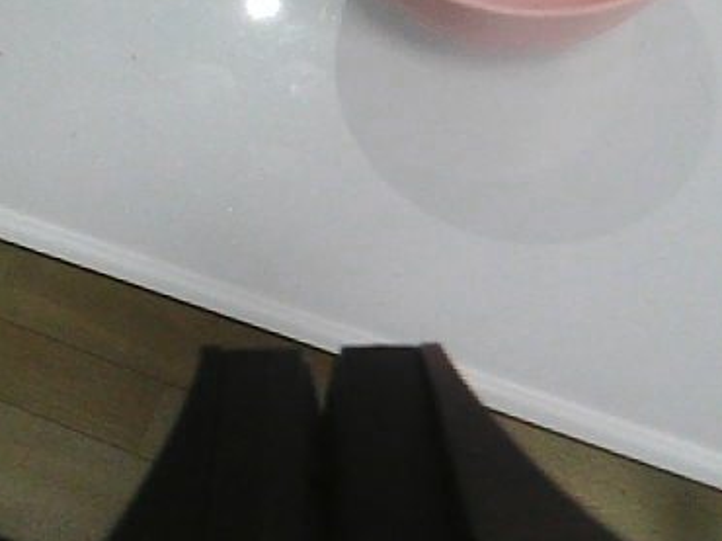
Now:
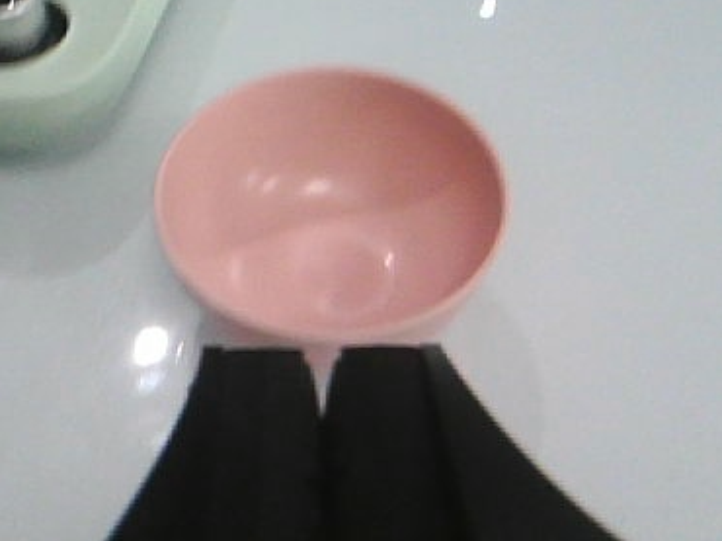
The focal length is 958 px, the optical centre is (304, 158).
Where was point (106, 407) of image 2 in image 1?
[252, 54]
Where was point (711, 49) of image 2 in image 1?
out of view
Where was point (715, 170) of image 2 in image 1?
out of view
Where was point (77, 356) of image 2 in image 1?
out of view
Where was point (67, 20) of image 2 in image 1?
out of view
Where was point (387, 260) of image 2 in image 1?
out of view
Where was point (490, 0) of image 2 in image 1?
out of view
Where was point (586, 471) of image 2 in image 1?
out of view
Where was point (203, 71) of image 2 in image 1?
out of view
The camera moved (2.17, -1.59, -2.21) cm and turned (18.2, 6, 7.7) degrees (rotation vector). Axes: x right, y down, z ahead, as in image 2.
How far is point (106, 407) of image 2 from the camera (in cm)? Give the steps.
In image 1: (252, 54)
Lens distortion: small
Corrected for the turn = (252, 54) rotated by (-18.2, -6, -7.7) degrees = (155, 377)
Disparity in x = 155 - 106 = 49 px
Pixels from centre = 155 - 304 = -149 px
Depth = (focal length × move right - pixels from centre × move ahead) / disparity = (958 × 2.17 - (-149) × (-2.21)) / 49 = (2078.86 - 329.29) / 49 = 1749.57 / 49 = 35.7 cm
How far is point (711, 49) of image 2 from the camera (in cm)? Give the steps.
In image 1: out of view, so can't triangulate
Depth ≈ 51.6 cm
